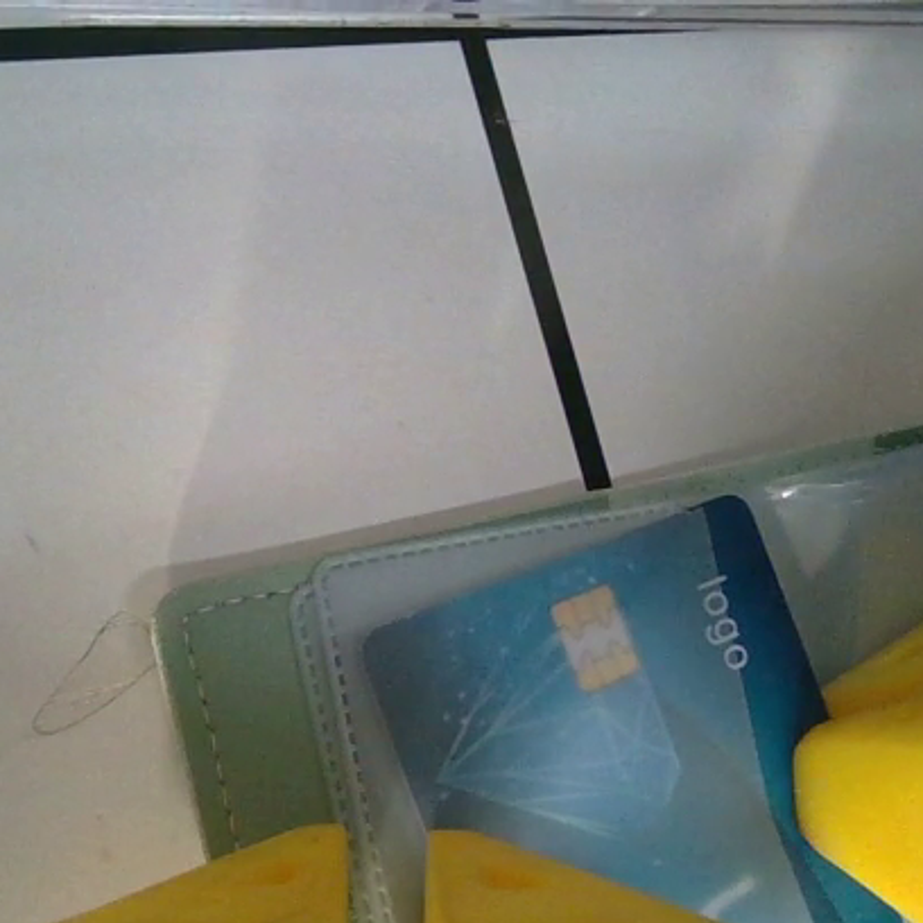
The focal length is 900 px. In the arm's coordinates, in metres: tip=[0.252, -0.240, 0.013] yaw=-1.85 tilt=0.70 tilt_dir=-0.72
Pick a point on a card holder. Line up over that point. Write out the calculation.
Card holder: pixel (229, 725)
Spot straight below the gripper: (381, 871)
Offset right in the picture ~ -0.016 m
Offset up in the picture ~ 0.015 m
Picture right, in the arm's axes = (cos(yaw), sin(yaw)) = (cos(-1.85), sin(-1.85)) = (-0.276, -0.961)
Picture up, in the arm's axes = (-sin(yaw), cos(yaw)) = (0.961, -0.276)
Move = offset right * picture right + offset up * picture up = -0.016 * (-0.276, -0.961) + 0.015 * (0.961, -0.276) = (0.019, 0.011) m
Target = tip + move = (0.252, -0.240) + (0.019, 0.011) = (0.271, -0.229) m
Length of the move = sqrt(0.019**2 + 0.011**2) = 0.022 m
Already lined up (within 0.02 m)? 0.022 >= 0.02, so no
